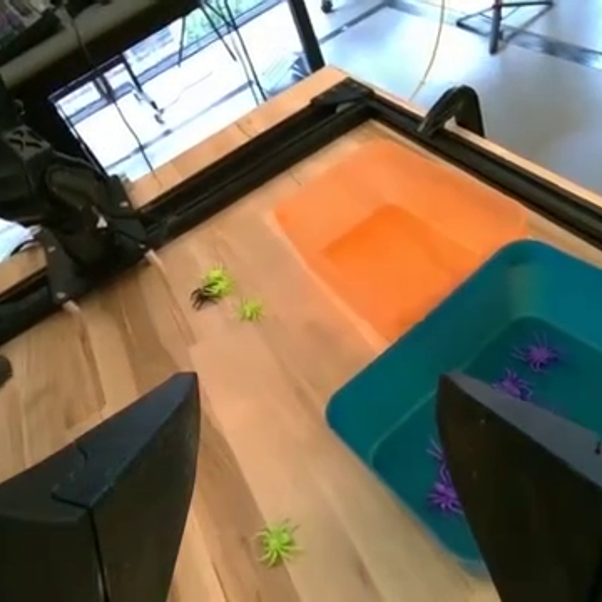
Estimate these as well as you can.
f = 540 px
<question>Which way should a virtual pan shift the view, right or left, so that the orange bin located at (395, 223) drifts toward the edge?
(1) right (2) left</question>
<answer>2</answer>
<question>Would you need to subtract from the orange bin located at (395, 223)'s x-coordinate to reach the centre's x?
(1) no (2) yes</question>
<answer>2</answer>
